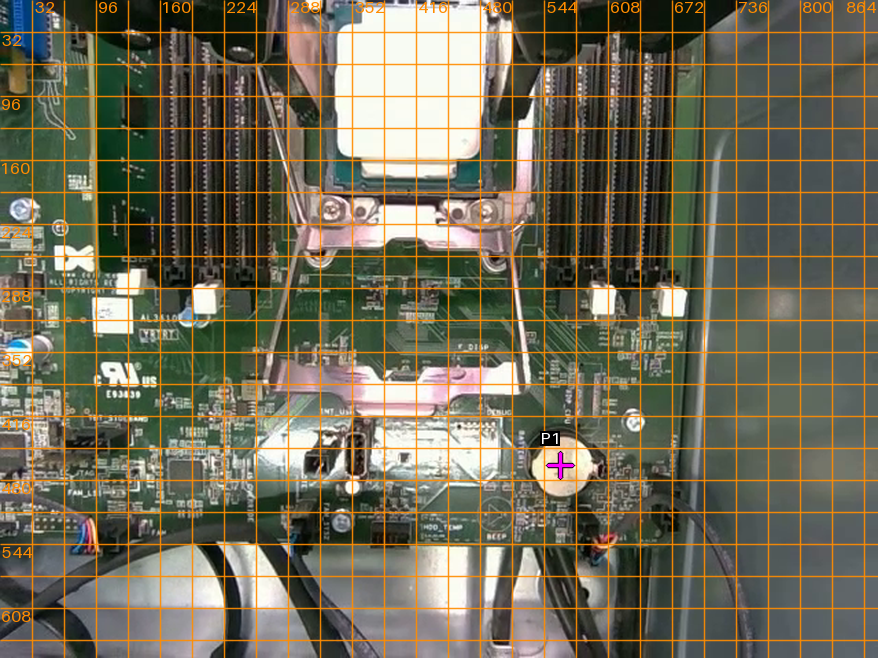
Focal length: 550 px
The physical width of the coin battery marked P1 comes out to 22 mm.
